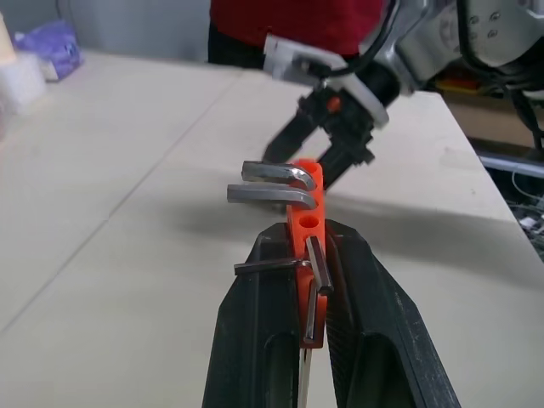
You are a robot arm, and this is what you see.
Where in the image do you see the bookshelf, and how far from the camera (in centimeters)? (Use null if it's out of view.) null
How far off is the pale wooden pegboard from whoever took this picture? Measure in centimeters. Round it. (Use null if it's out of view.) null
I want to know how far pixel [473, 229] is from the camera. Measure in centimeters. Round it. ~32 centimeters
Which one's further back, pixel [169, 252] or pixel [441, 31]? Pixel [169, 252]
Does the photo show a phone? No
